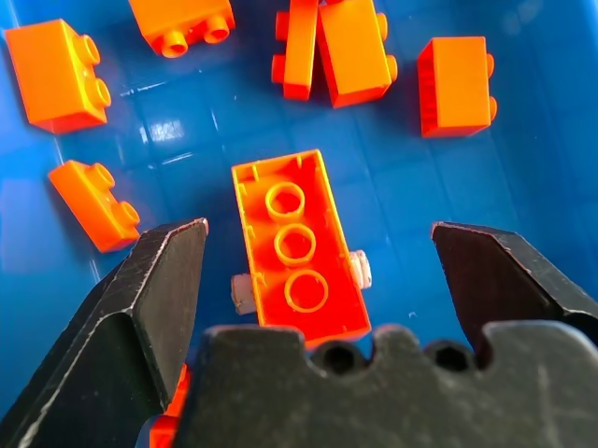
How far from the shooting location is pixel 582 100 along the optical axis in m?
0.139

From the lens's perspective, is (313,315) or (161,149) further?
(161,149)

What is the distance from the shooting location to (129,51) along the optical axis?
14.5 centimetres

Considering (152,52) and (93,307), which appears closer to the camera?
(93,307)

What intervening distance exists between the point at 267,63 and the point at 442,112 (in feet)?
0.228

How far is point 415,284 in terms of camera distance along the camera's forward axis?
0.144 meters

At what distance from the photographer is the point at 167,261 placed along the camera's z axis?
77 mm

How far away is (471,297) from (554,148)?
0.094m

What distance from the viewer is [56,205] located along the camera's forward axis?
0.127 metres

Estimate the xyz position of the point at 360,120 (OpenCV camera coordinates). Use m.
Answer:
(0.026, -0.041, 0.146)

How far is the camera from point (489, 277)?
3.12 inches

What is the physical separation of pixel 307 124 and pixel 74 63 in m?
0.084

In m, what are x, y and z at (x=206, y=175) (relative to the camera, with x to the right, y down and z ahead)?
(-0.035, -0.019, 0.146)

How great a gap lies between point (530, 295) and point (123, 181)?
13.7cm

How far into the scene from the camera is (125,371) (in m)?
0.064

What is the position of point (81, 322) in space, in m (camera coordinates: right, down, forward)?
(-0.035, 0.016, 0.060)

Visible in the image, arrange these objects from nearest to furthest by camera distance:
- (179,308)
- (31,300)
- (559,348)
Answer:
(559,348)
(179,308)
(31,300)

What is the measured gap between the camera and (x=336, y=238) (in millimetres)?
120

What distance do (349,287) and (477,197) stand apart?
0.233 feet

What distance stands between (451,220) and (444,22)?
0.080 meters

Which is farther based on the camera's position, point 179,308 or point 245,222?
point 245,222

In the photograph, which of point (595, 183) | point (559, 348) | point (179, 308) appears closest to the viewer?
point (559, 348)

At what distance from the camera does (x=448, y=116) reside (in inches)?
5.14
